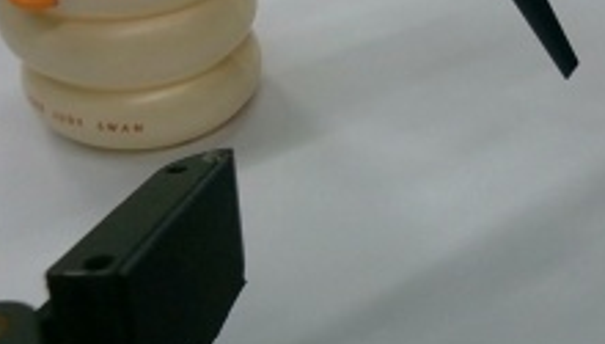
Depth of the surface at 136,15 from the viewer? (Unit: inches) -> Approximately 9.0 in
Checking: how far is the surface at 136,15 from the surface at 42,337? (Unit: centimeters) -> Approximately 17.9 cm
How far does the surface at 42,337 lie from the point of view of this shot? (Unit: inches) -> Approximately 2.6 in
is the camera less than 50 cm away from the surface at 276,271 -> Yes
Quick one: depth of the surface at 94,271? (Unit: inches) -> Approximately 2.8 in
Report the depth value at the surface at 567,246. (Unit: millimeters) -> Approximately 230 mm
